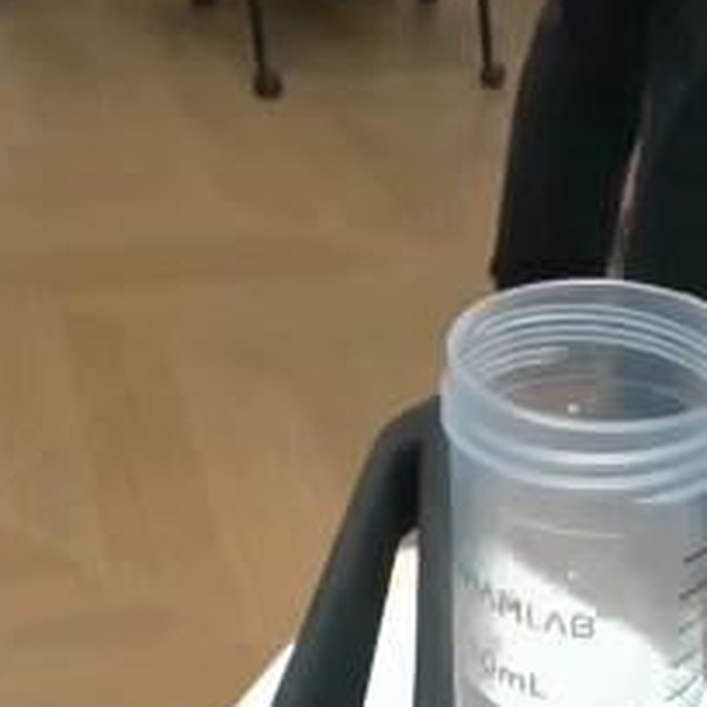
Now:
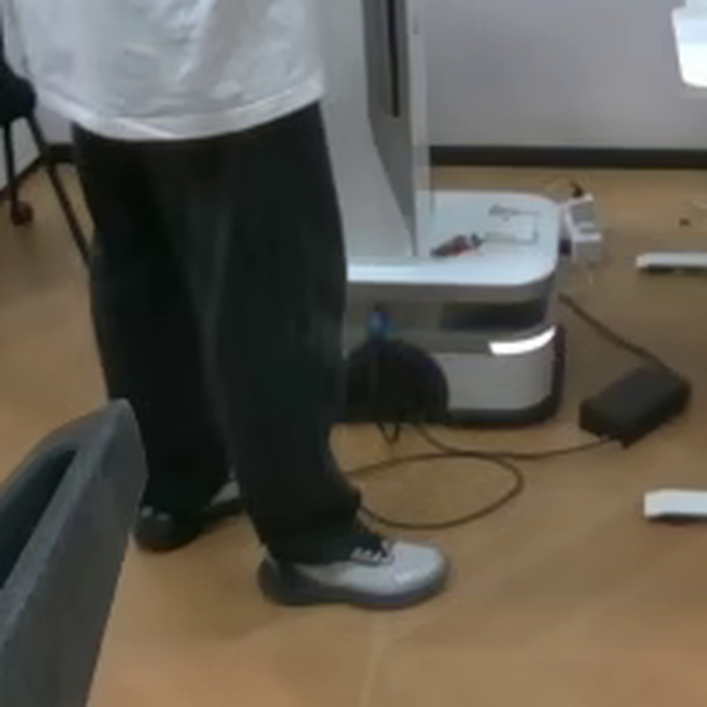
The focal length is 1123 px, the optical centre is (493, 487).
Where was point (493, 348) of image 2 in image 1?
out of view
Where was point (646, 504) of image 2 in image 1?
out of view
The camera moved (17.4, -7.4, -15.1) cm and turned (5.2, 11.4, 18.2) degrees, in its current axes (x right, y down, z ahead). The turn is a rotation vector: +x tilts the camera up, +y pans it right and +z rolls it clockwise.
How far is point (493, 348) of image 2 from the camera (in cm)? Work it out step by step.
Match in image 1: out of view, so can't triangulate
Estimated depth: about 195.4 cm
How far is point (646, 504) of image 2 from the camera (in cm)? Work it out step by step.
Match in image 1: out of view, so can't triangulate
Estimated depth: about 180.2 cm
